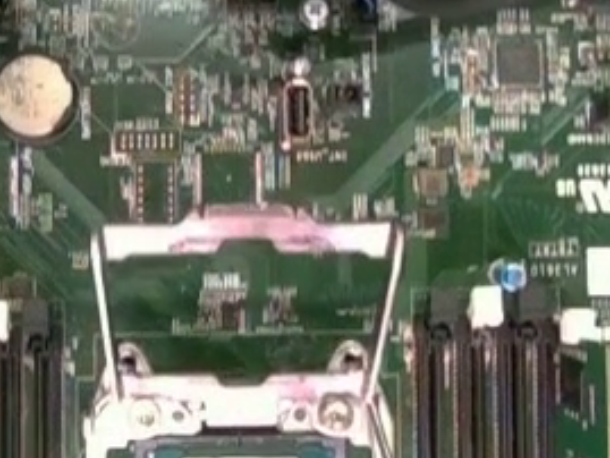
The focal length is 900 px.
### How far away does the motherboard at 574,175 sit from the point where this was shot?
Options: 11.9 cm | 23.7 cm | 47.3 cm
23.7 cm

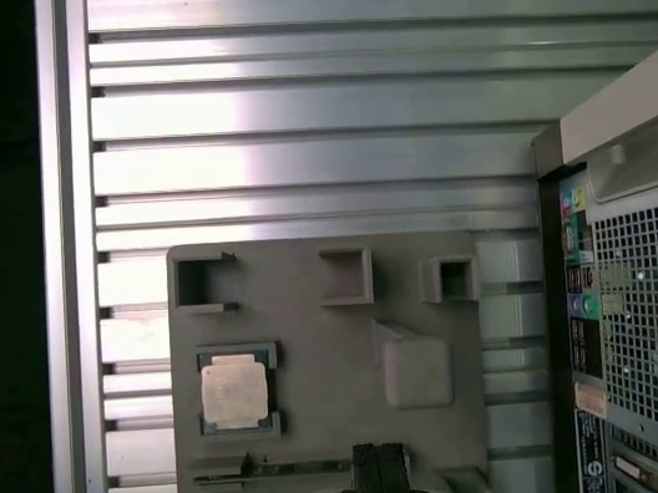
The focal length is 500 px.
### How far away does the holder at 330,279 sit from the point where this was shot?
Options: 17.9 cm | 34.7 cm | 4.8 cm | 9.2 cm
34.7 cm

